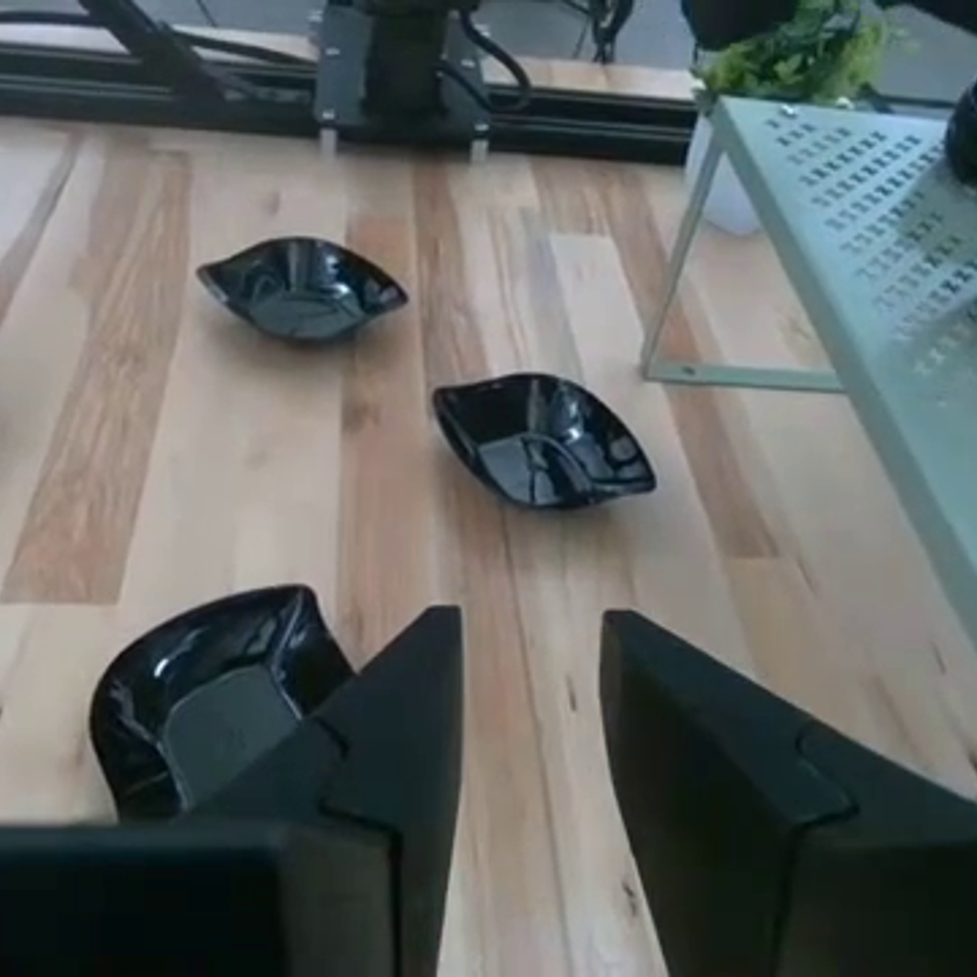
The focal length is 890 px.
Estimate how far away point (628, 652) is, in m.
0.093
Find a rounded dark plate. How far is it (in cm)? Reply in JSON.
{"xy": [299, 286], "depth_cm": 47.2}
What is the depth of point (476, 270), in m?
0.549
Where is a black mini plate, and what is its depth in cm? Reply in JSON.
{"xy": [546, 446], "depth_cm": 41.6}
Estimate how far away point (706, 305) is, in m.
0.553
